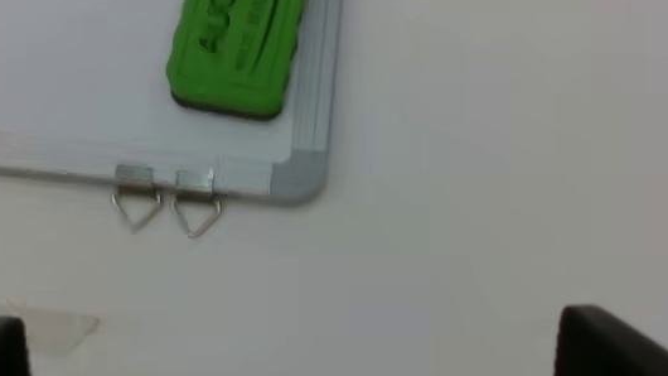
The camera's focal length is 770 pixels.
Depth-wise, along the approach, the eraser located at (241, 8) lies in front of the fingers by 28.4cm.
